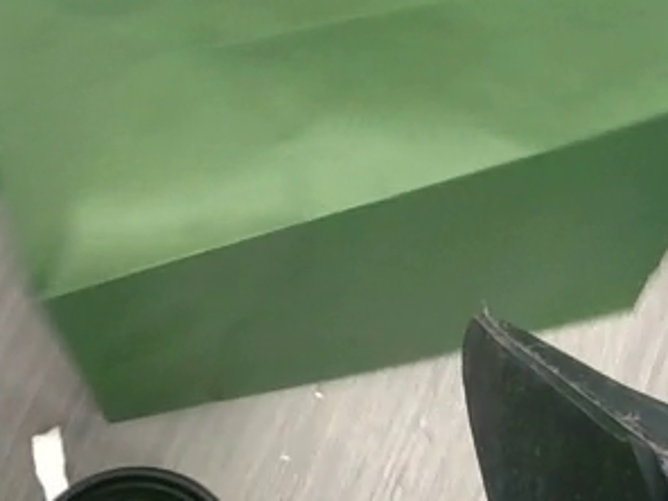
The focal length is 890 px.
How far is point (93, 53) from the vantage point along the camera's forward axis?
0.24 meters

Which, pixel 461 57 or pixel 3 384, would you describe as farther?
pixel 3 384

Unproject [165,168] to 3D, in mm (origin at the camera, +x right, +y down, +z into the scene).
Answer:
(-46, -22, 238)

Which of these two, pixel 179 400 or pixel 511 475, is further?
pixel 179 400

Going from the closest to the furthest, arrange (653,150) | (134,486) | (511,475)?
(511,475) → (653,150) → (134,486)

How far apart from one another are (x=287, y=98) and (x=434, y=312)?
16.1 centimetres

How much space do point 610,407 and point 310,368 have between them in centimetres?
31.3

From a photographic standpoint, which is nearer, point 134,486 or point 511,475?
point 511,475

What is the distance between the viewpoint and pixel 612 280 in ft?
1.36

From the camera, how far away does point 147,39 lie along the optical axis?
244mm

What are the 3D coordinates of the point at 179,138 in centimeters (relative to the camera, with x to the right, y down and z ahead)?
(-4.3, -3.1, 23.9)

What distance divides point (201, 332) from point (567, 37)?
153 mm

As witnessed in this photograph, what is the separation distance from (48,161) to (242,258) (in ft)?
0.20

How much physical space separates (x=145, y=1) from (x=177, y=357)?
142 mm

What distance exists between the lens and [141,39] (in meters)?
0.24

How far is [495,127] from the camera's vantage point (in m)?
0.25

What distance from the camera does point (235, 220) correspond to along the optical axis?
0.782ft

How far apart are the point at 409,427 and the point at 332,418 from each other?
0.04 meters

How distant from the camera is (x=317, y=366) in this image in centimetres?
41.1

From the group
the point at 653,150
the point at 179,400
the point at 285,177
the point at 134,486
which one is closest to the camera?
the point at 285,177

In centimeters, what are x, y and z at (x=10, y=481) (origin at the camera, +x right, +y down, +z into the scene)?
(-15.7, 11.2, 41.7)

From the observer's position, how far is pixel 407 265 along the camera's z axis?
0.31 meters

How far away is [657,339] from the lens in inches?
18.30
